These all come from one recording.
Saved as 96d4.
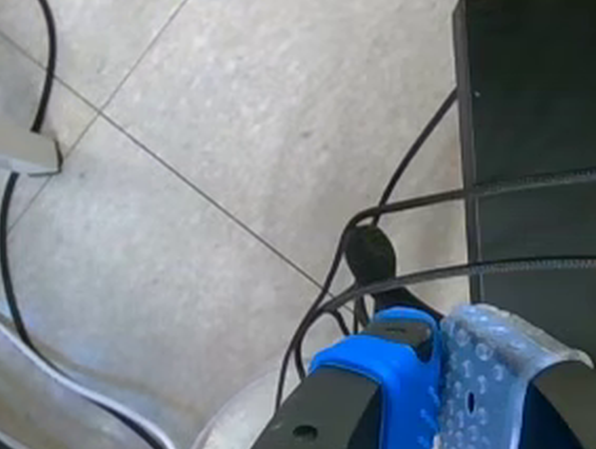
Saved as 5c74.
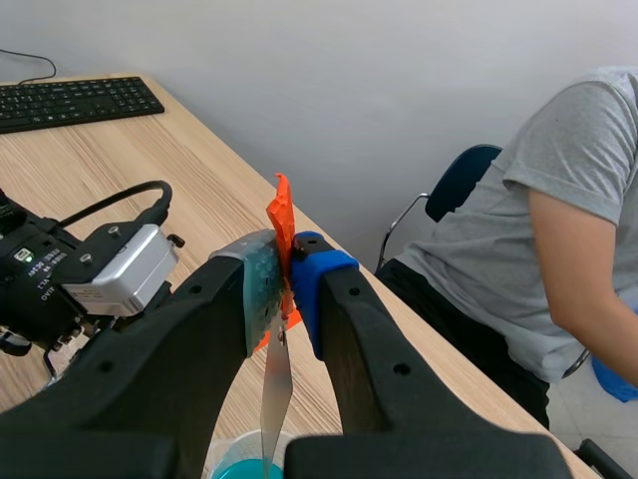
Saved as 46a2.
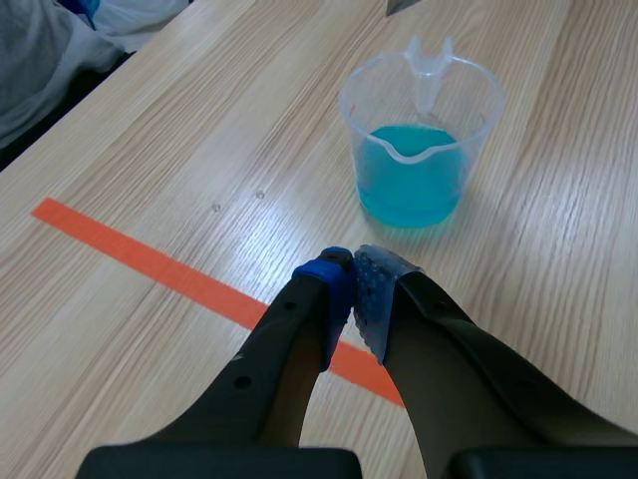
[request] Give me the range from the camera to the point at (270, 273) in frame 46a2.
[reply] 0.273 m.
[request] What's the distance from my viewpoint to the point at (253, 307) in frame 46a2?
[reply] 0.262 m.
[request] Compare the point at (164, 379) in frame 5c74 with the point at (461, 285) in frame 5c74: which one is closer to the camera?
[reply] The point at (164, 379) in frame 5c74.
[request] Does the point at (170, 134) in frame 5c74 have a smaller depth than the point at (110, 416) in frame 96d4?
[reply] Yep.
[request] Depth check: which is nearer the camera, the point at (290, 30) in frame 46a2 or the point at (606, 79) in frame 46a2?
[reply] The point at (606, 79) in frame 46a2.
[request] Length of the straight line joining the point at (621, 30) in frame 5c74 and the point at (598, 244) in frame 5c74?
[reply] 0.517 m.
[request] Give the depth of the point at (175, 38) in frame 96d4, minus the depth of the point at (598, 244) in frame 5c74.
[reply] 0.279 m.
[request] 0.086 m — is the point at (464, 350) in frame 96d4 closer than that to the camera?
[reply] Nope.
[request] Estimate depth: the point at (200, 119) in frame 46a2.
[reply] 0.357 m.
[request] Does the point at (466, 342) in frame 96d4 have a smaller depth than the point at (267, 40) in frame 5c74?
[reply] Yep.
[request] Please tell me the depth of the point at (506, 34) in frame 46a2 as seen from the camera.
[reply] 0.386 m.
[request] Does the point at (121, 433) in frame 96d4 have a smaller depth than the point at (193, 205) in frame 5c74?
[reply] Nope.
